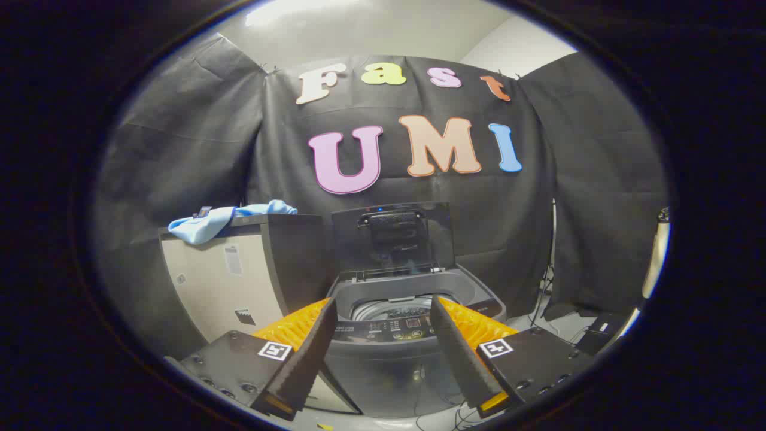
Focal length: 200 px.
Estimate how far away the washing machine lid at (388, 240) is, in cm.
58.6
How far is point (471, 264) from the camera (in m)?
0.749
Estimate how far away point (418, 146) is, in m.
0.719
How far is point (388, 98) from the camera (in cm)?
71.2
